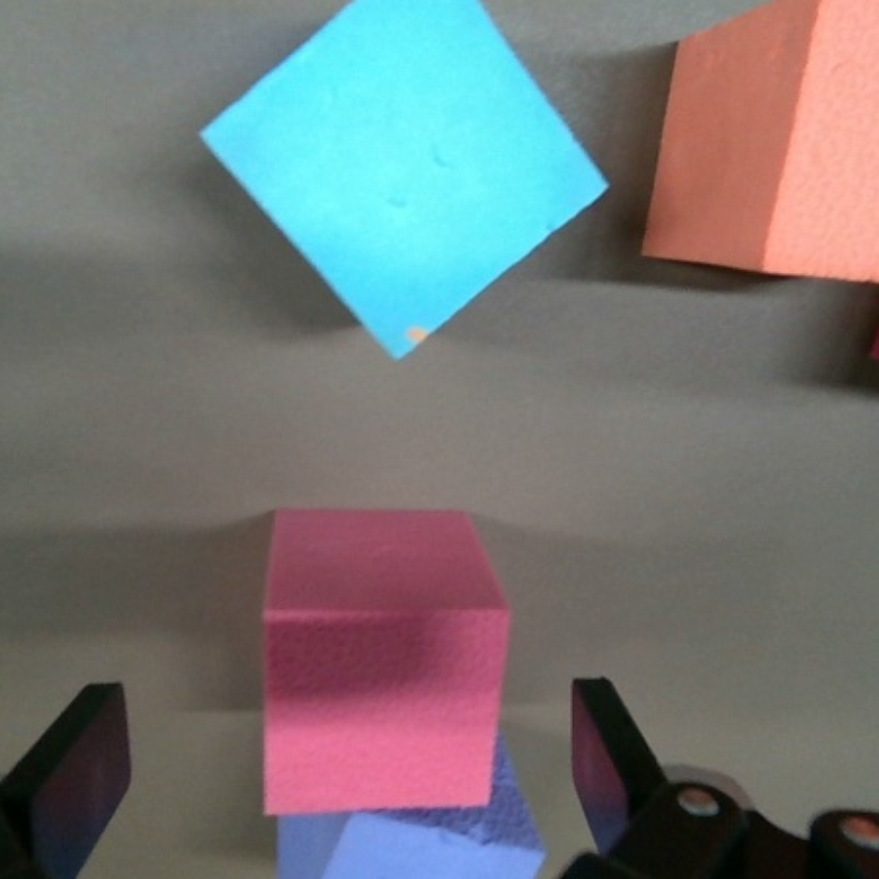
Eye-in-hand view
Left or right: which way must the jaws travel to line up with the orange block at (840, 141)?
right
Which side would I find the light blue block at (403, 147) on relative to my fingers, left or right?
right
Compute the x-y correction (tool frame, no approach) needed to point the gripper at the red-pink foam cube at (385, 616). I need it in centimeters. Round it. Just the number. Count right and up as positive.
(1, 1)
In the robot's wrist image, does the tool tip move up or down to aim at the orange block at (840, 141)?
up
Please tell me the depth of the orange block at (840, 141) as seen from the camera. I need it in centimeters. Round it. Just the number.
16
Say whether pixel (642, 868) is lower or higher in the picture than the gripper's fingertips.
lower
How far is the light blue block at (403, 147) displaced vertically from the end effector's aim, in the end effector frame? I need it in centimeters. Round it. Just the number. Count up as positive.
11
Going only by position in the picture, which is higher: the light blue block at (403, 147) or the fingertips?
the light blue block at (403, 147)
